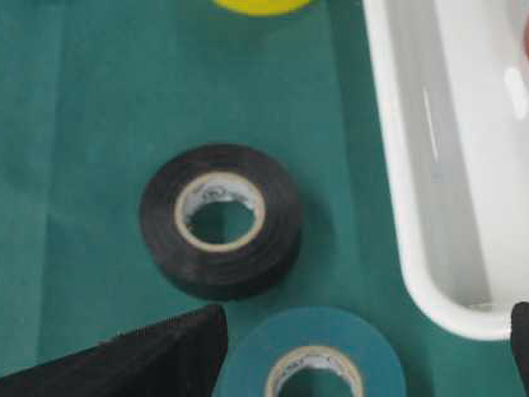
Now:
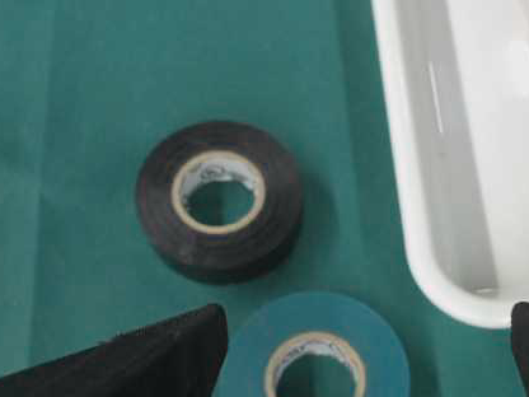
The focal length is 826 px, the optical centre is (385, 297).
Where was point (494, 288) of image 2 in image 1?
[487, 302]
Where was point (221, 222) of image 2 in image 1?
[223, 240]
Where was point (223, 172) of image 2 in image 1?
[224, 193]
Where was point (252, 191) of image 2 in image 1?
[252, 211]
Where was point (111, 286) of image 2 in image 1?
[116, 303]
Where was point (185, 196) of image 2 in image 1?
[187, 216]
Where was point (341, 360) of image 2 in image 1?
[339, 373]
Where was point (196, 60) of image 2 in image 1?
[198, 86]
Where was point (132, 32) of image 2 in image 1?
[137, 60]
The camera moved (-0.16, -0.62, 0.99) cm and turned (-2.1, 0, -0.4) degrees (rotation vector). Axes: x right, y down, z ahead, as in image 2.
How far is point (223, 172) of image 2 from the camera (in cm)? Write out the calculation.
Same point in image 1: (224, 193)
Lens distortion: small
Without the rotation = (224, 193) rotated by (2.1, 0, 0.4) degrees = (224, 161)
Parallax in y = 161 - 172 = -11 px
Pixels from centre = 161 - 297 = -136 px
Depth = (focal length × move down - pixels from centre × move ahead) / parallax = (826 × (-0.62) - (-136) × 0.99) / (-11) = (-512.12 - (-134.64)) / (-11) = -377.48 / (-11) = 34.3 cm
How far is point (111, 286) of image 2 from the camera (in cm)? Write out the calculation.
Same point in image 1: (116, 303)
Lens distortion: small
Without the rotation = (116, 303) rotated by (2.1, 0, 0.4) degrees = (116, 271)
Parallax in y = 271 - 286 = -15 px
Pixels from centre = 271 - 297 = -26 px
Depth = (focal length × move down - pixels from centre × move ahead) / parallax = (826 × (-0.62) - (-26) × 0.99) / (-15) = (-512.12 - (-25.74)) / (-15) = -486.38 / (-15) = 32.4 cm
